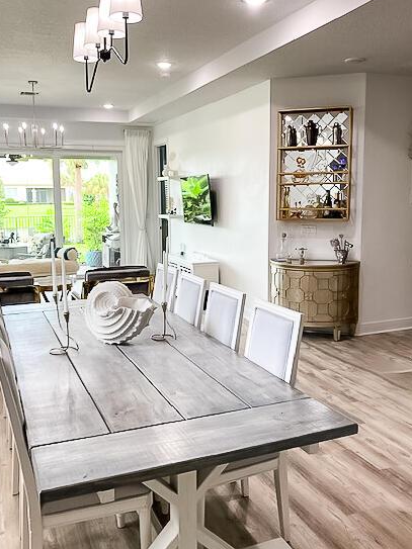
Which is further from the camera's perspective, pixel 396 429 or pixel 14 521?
pixel 396 429

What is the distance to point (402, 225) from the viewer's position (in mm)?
5678

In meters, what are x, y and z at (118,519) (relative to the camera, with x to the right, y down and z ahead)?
(-0.39, 1.09, 2.41)

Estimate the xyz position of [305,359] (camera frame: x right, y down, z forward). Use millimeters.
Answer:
(891, 763, 4838)

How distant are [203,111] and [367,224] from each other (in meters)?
2.91

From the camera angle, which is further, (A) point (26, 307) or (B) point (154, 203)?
(B) point (154, 203)

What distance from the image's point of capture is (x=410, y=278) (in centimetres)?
581

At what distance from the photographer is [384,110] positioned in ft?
17.7

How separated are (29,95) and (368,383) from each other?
19.0ft

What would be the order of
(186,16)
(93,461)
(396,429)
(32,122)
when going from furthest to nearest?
(32,122) > (186,16) > (396,429) > (93,461)

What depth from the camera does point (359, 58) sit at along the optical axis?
184 inches

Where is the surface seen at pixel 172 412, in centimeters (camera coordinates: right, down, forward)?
(-12, 48, 189)

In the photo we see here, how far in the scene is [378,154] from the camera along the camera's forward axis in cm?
544

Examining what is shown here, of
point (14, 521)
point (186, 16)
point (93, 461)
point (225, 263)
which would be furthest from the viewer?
point (225, 263)

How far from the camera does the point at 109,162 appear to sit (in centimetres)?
930

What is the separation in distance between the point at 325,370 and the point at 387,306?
160cm

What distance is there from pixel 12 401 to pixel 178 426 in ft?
1.82

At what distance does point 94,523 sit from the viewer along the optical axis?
2464 mm

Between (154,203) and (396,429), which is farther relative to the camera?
(154,203)

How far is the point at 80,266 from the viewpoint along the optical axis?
9245 mm

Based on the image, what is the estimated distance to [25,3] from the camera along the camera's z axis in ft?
12.6

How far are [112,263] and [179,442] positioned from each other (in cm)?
805

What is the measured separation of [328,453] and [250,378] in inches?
46.1
